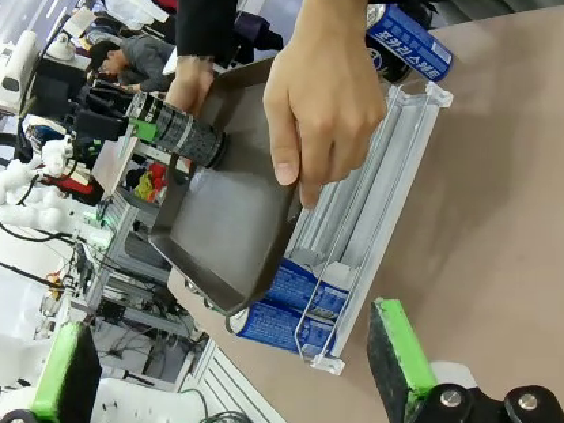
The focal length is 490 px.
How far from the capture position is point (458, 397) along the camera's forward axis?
10.1 cm

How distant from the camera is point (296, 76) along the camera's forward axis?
0.39m

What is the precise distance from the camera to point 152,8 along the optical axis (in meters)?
3.78

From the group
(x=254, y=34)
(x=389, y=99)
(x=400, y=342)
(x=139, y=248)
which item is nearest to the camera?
(x=400, y=342)

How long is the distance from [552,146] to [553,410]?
0.43m

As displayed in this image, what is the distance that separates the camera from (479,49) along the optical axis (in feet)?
1.92

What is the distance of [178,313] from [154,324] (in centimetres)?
20.6

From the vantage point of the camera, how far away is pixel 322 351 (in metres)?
0.59

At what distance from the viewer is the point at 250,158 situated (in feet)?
2.04

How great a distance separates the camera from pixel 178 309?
9.321 feet

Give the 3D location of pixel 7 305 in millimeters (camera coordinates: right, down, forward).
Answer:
(-1707, 604, 2740)

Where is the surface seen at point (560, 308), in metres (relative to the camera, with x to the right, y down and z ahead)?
(0.243, 0.085, 0.380)

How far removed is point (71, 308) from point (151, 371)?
2.388 feet

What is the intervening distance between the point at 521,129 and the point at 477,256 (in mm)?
145

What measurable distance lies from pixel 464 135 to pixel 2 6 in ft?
13.68

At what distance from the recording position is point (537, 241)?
1.393ft

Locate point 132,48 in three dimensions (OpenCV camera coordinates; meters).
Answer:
(-0.910, -0.998, 2.832)

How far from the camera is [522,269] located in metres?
0.43

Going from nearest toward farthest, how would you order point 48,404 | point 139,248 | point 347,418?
point 48,404 → point 347,418 → point 139,248

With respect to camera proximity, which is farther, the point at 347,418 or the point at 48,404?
the point at 347,418

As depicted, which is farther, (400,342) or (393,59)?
(393,59)

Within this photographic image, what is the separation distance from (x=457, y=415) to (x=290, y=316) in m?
0.48

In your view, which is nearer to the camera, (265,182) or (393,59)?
(265,182)
